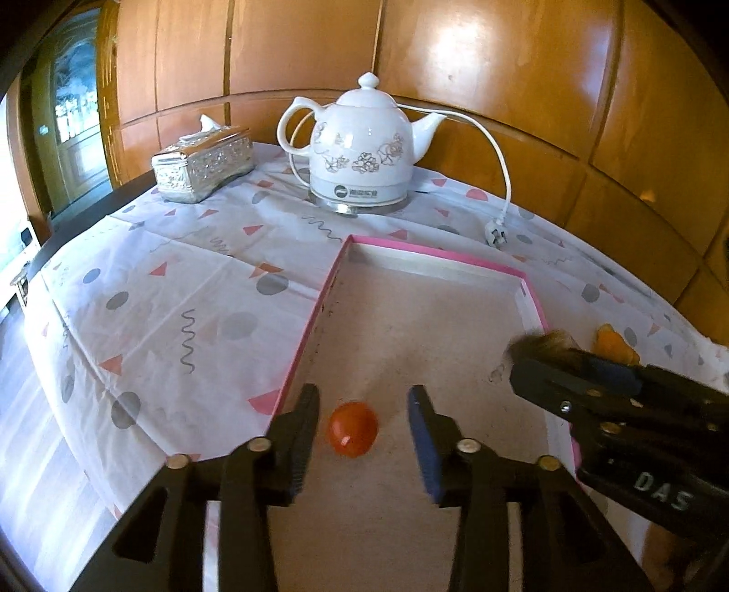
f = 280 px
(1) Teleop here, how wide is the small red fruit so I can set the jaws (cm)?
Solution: 2.5 cm
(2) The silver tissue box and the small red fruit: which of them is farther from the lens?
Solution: The silver tissue box
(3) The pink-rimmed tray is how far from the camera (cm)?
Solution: 26.1 cm
